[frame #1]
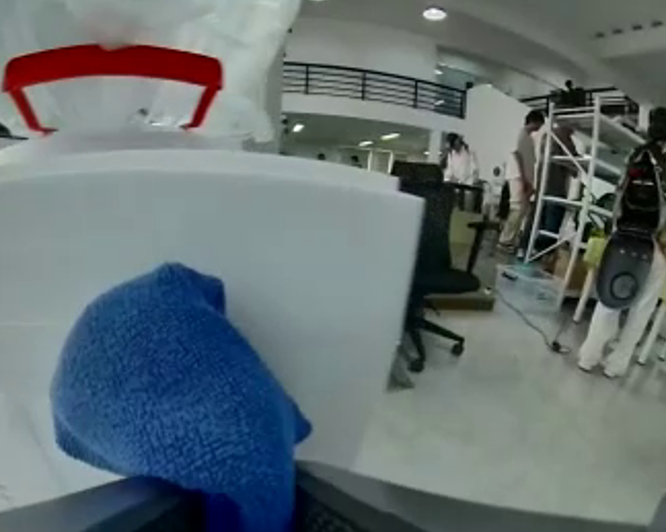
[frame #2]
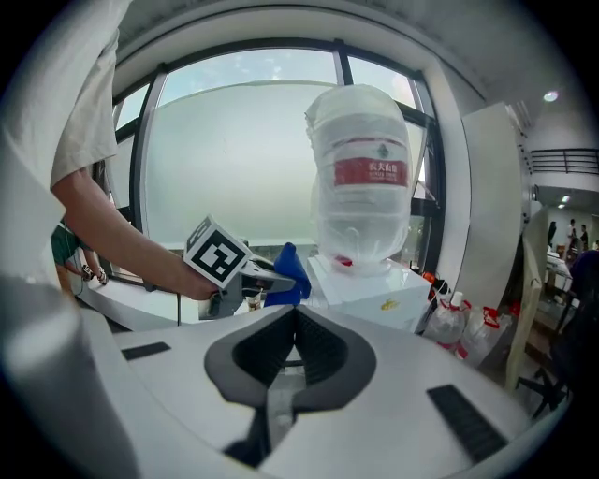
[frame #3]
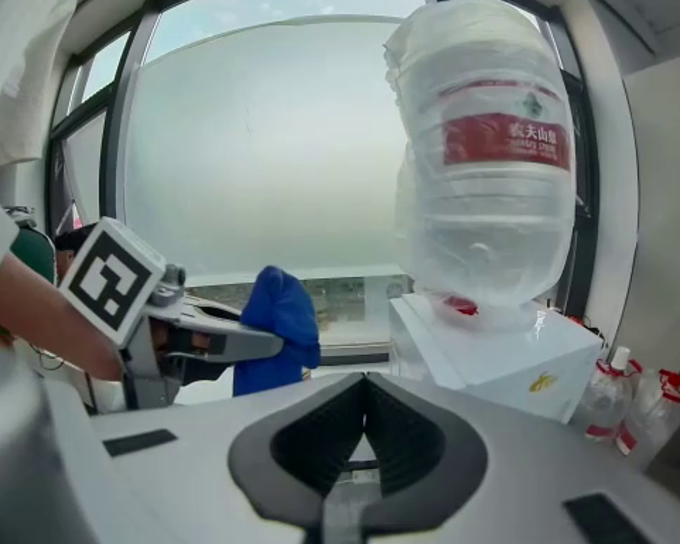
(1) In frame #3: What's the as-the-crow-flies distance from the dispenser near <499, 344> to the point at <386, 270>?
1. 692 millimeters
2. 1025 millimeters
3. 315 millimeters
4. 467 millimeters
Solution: 1
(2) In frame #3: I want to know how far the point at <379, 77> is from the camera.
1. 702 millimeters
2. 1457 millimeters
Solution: 1
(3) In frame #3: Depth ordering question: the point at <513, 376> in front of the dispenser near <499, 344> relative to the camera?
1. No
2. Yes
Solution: 2
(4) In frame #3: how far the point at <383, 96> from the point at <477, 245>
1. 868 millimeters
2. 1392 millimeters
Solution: 1
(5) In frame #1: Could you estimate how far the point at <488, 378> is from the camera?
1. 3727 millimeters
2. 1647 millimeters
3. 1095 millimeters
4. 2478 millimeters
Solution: 2
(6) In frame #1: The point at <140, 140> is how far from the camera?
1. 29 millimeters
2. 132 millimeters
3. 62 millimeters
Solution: 2
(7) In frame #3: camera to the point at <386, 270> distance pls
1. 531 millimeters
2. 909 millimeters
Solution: 2
